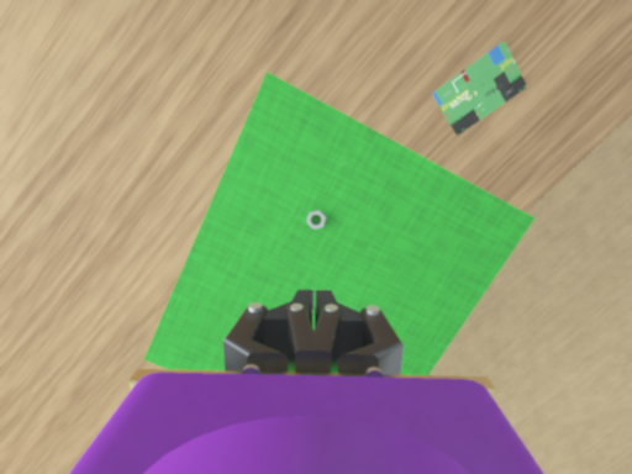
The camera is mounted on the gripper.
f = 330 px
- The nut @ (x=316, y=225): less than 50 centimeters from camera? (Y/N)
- Y
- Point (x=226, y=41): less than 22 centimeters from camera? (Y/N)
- N
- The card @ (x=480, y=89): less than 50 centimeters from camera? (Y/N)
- Y
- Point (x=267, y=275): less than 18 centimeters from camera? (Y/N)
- N
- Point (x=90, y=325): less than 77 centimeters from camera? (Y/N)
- Y
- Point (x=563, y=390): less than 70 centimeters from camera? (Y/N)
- N
